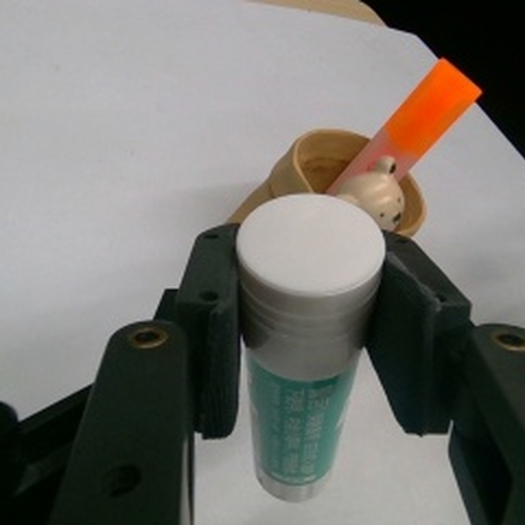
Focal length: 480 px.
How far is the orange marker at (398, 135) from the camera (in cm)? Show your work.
True size ≈ 2.2 cm
Edges: (385, 124), (420, 154)
Apparent size = √((420 − 385)² + (154 − 124)²) = 46 px
Depth = focal length × true size / apparent size = 480 × 2.2 / 46 = 23.0 cm
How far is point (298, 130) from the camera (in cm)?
36.3
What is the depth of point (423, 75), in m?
0.539
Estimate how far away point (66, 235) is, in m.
0.226
